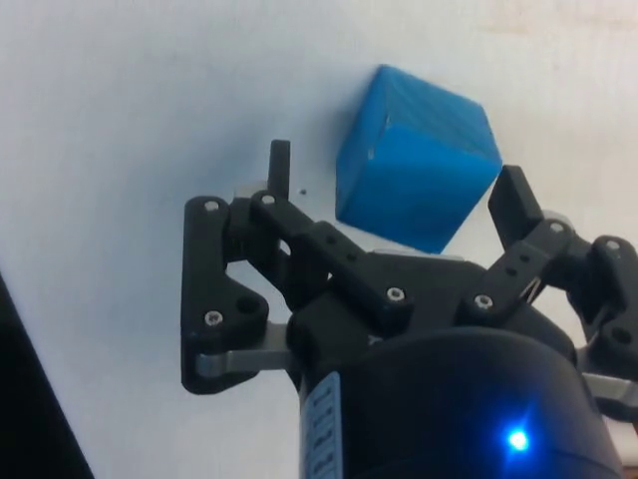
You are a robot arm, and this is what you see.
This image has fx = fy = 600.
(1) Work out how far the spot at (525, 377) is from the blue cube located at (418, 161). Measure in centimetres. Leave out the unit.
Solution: 12.7
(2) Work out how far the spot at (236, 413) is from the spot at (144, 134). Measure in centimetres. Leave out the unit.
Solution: 21.8
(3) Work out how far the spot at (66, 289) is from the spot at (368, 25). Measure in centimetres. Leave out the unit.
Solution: 22.3
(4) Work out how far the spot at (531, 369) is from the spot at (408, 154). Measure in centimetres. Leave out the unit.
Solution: 12.4
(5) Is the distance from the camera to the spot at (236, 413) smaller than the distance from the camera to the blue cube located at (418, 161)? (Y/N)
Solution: N
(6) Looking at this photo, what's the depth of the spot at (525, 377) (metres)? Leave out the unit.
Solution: 0.112
